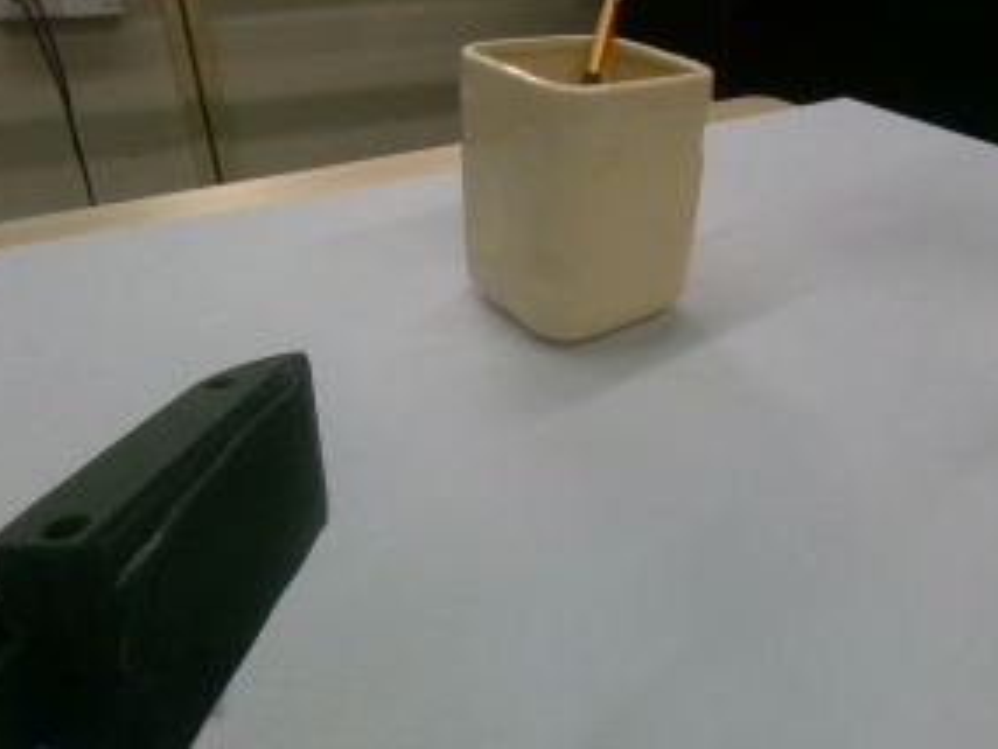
Input: Does a 1.8 inches opening suffice to grasp the cup across its width? Answer yes or no.
Output: no
